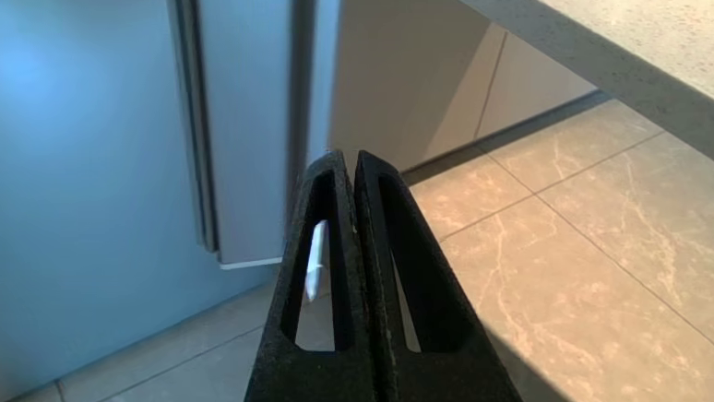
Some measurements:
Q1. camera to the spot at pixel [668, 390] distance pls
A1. 123.1 cm.

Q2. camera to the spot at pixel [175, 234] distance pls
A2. 101.5 cm.

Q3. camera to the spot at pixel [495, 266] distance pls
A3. 138.9 cm.

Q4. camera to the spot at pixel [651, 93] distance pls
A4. 48.1 cm.

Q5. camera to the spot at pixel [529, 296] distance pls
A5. 134.4 cm.

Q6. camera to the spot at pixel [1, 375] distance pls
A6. 98.9 cm.

